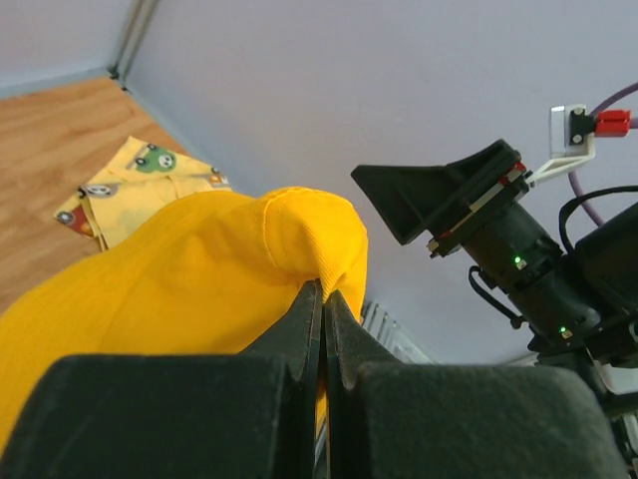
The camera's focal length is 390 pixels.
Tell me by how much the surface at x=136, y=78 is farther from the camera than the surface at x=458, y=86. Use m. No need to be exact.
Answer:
Depth-wise, the surface at x=136, y=78 exceeds the surface at x=458, y=86 by 0.19 m.
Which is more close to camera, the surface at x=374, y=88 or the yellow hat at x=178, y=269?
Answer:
For the surface at x=374, y=88 versus the yellow hat at x=178, y=269, closer to the camera is the yellow hat at x=178, y=269.
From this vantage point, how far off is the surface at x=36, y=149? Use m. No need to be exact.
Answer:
The depth of the surface at x=36, y=149 is 0.57 m.
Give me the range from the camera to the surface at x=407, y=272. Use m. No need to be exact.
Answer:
The z-distance from the camera to the surface at x=407, y=272 is 0.83 m.
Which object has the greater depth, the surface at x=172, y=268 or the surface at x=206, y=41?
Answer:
Of the surface at x=172, y=268 and the surface at x=206, y=41, the one sitting further away is the surface at x=206, y=41.
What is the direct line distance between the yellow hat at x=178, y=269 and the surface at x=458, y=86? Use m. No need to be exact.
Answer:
A string stretched from the yellow hat at x=178, y=269 to the surface at x=458, y=86 would measure 0.58 m.
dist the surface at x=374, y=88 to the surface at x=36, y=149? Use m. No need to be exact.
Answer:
The distance from the surface at x=374, y=88 to the surface at x=36, y=149 is 0.53 m.
